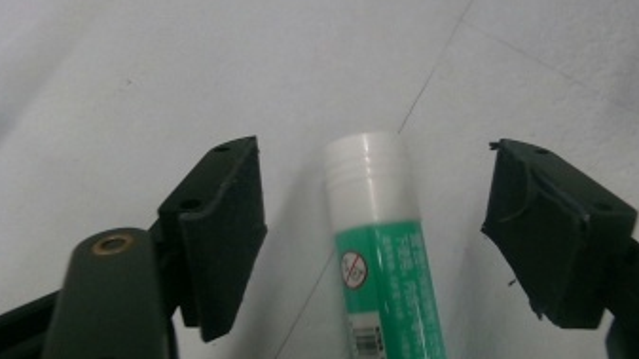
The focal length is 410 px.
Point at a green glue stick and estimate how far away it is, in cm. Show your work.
Location: (391, 310)
Edge pixels: (345, 295), (429, 280)
Apparent size = √((429 - 345)² + (295 - 280)²) = 85 px
Actual size ≈ 2.3 cm
Depth = focal length · actual size / apparent size = 410 · 2.3 / 85 = 11.1 cm
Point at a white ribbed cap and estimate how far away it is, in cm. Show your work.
Location: (370, 181)
Edge pixels: (362, 133), (375, 222)
Apparent size = √((375 - 362)² + (222 - 133)²) = 90 px
Actual size ≈ 2.4 cm
Depth = focal length · actual size / apparent size = 410 · 2.4 / 90 = 10.9 cm
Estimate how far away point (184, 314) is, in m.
0.082
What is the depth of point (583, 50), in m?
0.157
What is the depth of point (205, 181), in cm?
8.6
